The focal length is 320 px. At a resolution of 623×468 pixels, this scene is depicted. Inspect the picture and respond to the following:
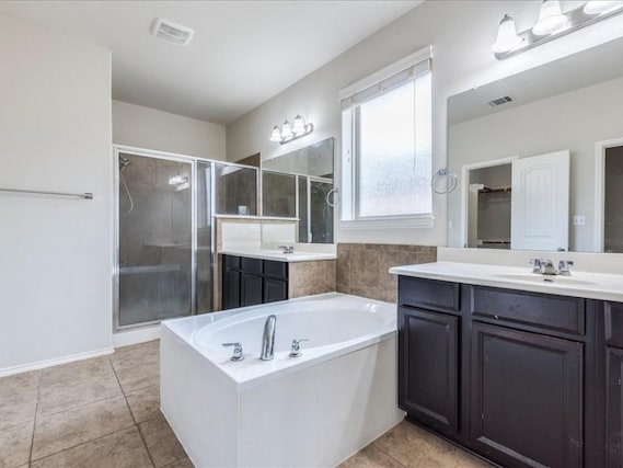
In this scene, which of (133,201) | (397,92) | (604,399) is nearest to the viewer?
(604,399)

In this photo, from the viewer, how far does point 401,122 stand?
7.59 feet

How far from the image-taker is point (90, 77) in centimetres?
261

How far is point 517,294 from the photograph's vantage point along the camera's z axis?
1.25 meters

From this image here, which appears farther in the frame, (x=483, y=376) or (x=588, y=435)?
(x=483, y=376)

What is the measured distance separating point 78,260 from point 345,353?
2.38 meters

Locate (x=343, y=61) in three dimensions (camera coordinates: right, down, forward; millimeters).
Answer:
(270, -1457, 2681)

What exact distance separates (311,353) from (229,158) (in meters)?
3.58

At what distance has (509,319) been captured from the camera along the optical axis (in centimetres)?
127

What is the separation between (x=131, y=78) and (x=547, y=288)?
371 cm

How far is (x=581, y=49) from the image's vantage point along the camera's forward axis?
1.48 m

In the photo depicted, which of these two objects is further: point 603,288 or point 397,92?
point 397,92

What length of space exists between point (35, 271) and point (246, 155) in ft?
7.82

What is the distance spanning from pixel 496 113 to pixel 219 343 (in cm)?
202

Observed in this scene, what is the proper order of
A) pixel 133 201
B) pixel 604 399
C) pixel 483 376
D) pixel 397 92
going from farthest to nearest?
pixel 133 201 → pixel 397 92 → pixel 483 376 → pixel 604 399

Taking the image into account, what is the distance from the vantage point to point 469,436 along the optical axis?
139cm

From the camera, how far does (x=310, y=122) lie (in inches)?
118

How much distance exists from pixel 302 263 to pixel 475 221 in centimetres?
127

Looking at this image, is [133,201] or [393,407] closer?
[393,407]

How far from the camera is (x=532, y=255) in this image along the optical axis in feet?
5.36

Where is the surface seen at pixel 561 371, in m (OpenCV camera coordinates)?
(0.90, 0.50, 1.14)

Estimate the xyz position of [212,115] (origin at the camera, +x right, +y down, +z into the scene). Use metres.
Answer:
(-1.26, -1.52, 4.07)

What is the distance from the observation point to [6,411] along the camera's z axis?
71.8 inches
